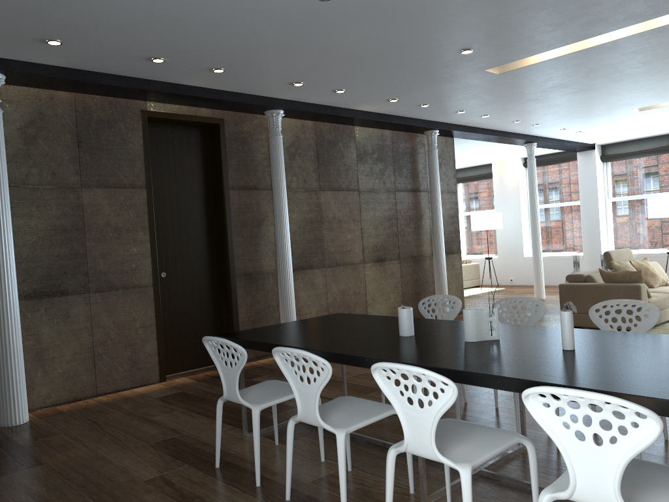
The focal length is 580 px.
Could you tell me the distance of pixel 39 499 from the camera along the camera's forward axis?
3.24 metres

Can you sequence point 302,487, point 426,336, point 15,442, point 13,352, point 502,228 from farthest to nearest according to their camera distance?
point 502,228 → point 13,352 → point 15,442 → point 426,336 → point 302,487

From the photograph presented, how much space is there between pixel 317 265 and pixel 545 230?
26.0 feet

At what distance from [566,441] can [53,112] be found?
5.19 m

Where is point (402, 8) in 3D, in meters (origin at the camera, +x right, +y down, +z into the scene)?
(0.50, -1.77, 4.25)

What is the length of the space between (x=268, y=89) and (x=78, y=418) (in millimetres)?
3683

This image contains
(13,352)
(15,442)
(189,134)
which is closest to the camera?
(15,442)

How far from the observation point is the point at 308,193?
7390 mm

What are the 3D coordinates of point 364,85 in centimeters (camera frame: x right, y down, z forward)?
(33, -179, 628)

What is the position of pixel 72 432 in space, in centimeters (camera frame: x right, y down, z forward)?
(-201, 140, 446)

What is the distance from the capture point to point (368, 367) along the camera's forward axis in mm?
2938

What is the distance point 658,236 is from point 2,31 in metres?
11.7

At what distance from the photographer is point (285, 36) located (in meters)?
4.66

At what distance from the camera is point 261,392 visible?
354 centimetres

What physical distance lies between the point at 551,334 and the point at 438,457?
50.2 inches

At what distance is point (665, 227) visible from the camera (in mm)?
11587

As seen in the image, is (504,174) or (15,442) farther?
(504,174)

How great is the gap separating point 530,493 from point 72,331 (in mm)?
4262

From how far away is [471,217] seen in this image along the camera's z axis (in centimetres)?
1316

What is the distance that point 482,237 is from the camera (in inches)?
579

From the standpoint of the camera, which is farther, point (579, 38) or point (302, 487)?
point (579, 38)

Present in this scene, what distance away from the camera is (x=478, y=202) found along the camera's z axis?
582 inches

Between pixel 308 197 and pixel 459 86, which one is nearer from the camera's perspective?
pixel 459 86
